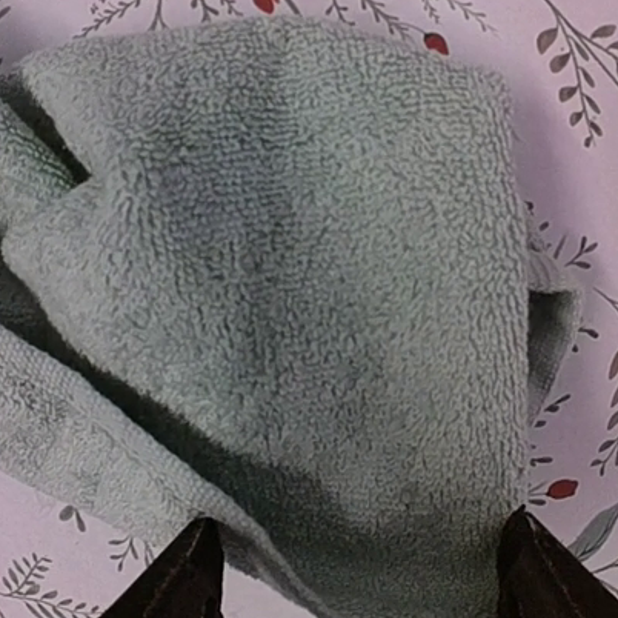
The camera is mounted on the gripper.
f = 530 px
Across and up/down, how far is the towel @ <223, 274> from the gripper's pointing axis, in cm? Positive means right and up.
[-2.3, 5.0]

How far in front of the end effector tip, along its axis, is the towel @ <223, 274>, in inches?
0.6

